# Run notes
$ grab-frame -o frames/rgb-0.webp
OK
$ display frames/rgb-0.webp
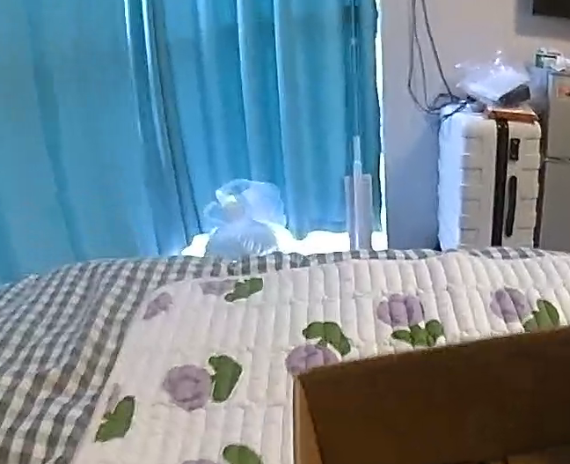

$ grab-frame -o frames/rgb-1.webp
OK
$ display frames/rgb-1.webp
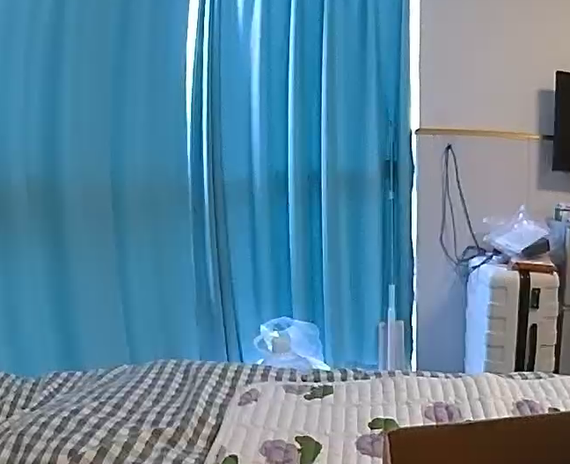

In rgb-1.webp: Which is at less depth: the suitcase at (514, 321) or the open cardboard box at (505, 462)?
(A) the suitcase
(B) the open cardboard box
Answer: B
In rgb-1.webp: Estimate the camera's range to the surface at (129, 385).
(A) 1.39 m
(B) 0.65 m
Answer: B
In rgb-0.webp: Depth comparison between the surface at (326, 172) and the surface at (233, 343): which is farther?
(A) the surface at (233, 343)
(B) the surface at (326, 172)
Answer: B
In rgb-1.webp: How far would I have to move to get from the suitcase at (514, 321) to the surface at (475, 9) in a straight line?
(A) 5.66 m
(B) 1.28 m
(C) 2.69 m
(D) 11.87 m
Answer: B
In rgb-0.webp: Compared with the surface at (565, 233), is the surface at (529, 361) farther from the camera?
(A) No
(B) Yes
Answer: A
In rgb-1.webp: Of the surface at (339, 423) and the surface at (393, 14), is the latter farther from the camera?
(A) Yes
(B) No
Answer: A
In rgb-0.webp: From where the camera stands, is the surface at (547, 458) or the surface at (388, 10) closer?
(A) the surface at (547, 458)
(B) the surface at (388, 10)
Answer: A
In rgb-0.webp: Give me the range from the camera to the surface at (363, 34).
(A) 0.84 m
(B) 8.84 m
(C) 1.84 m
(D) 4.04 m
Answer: C
